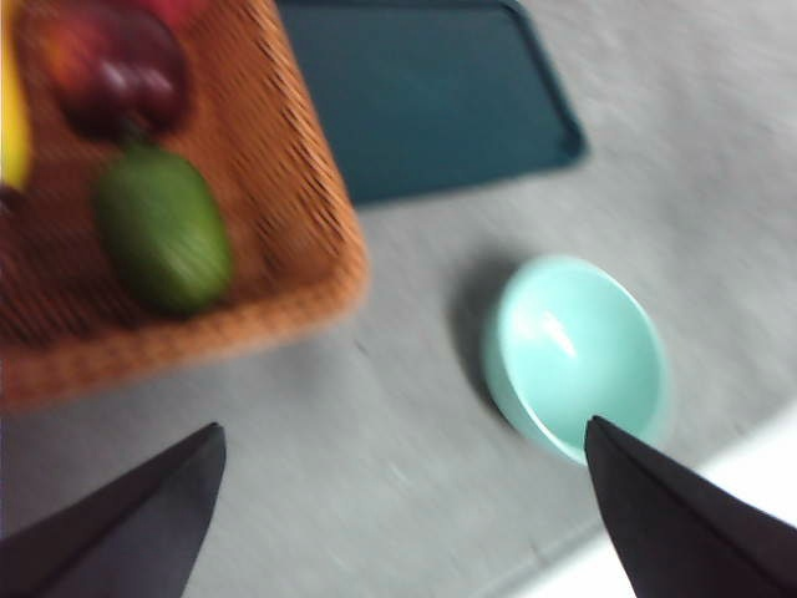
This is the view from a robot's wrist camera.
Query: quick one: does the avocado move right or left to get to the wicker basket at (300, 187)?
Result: right
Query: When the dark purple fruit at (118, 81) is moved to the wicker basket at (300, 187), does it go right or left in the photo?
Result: right
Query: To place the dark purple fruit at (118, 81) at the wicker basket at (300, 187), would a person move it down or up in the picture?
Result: down
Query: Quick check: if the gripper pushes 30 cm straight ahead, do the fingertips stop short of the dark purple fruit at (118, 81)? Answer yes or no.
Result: no
